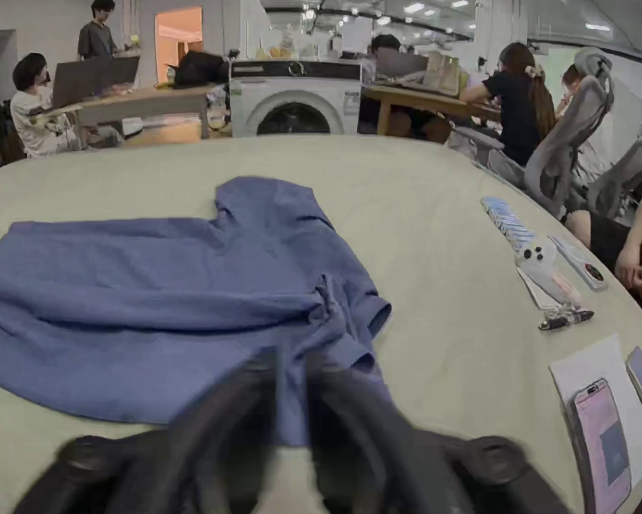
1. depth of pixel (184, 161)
52.5cm.
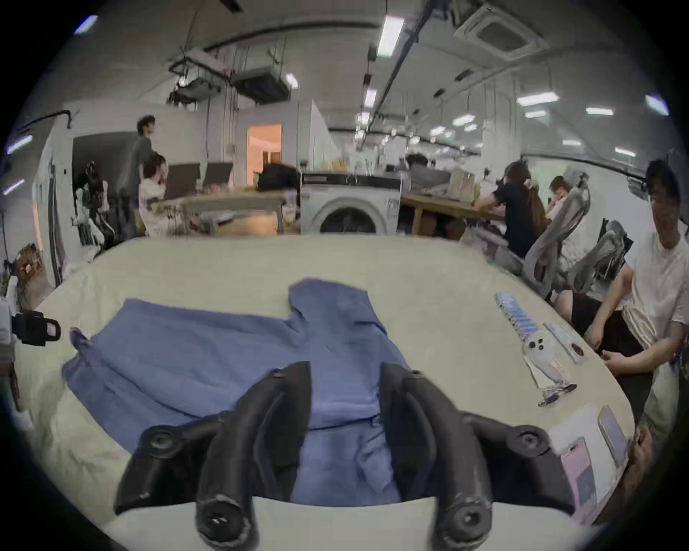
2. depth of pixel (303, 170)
109.0cm.
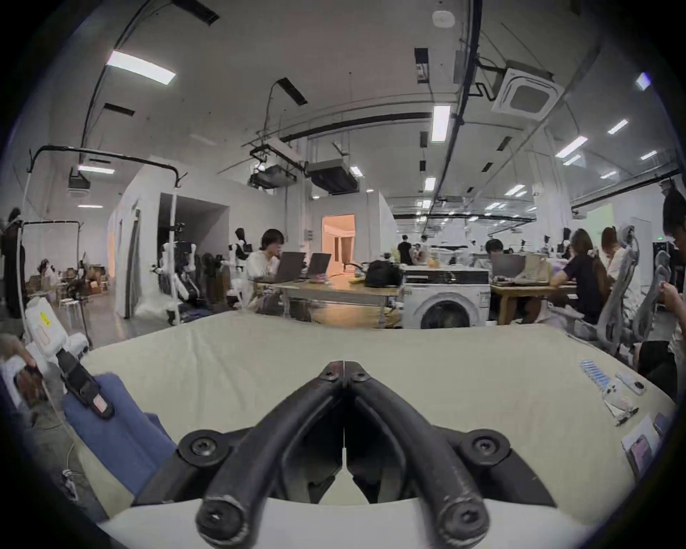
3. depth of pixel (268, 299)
174.4cm.
